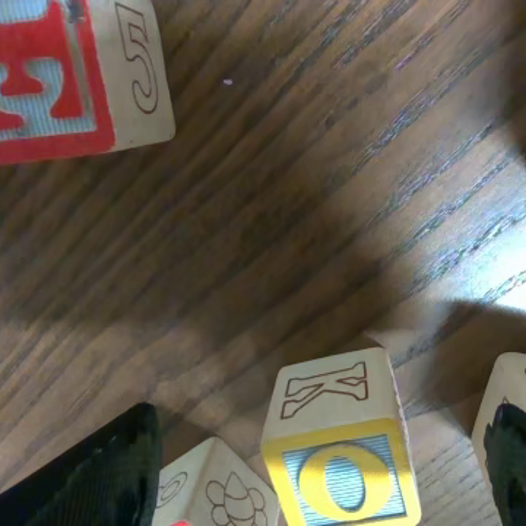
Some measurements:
If I wanted my jaws lined up with the skewed yellow cube at pixel (335, 437), how far would I slide sideways?
That's 0.4 cm to the right.
Is the gripper currently to the right of the red-lettered cube at pixel (46, 65), so that it must move left? (Y/N)
Y
After going 3 cm forward, am I still short of the red-lettered cube at pixel (46, 65)? (Y/N)
N
